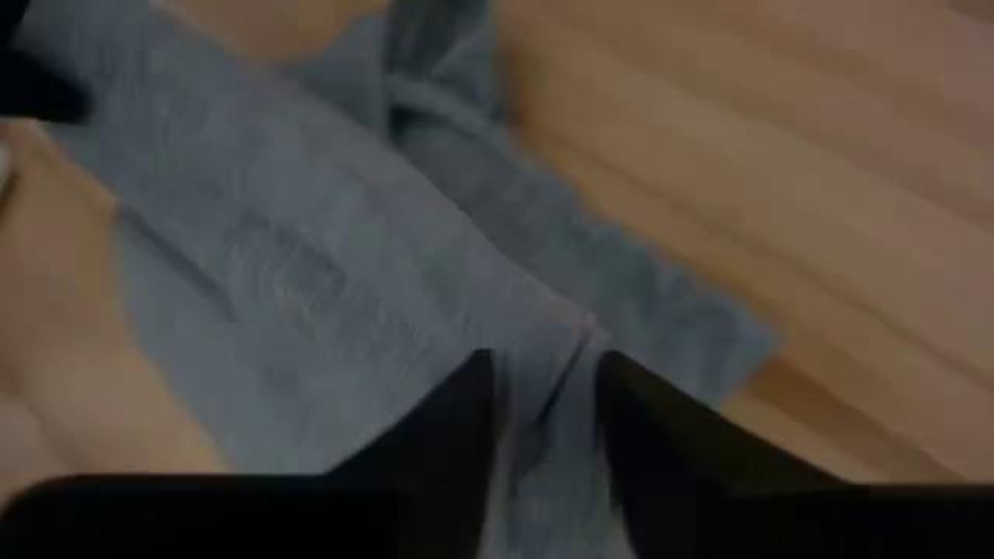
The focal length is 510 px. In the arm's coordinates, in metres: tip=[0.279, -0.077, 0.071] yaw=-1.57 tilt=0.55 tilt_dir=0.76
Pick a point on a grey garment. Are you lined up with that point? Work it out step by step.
Grey garment: at (333, 258)
Where the gripper would land: (611, 342)
Offset right in the picture ≈ -0.099 m
Offset up in the picture ≈ 0.030 m
Picture right, in the arm's axes = (cos(yaw), sin(yaw)) = (cos(-1.57), sin(-1.57)) = (0.001, -1.000)
Picture up, in the arm's axes = (-sin(yaw), cos(yaw)) = (1.000, 0.001)
Move = offset right × picture right + offset up × picture up = -0.099 × (0.001, -1.000) + 0.030 × (1.000, 0.001) = (0.030, 0.099) m
New position = tip + move = (0.279, -0.077) + (0.030, 0.099) = (0.309, 0.022) m
Distance to move = √(0.030² + 0.099²) = 0.103 m
Lined up (within 0.02 m)? 0.103 ≥ 0.02, so no
